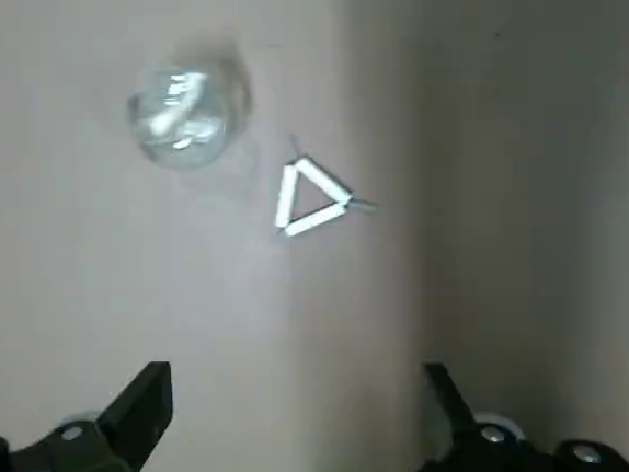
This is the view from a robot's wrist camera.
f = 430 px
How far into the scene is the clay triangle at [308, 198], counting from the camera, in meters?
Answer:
About 0.38 meters from the camera.
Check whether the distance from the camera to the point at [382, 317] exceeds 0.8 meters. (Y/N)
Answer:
N
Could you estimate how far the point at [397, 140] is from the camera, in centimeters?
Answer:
The camera is 35 centimeters from the point at [397, 140].
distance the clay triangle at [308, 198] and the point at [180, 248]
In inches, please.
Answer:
I get 5 inches.
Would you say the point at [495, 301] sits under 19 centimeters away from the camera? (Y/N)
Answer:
N
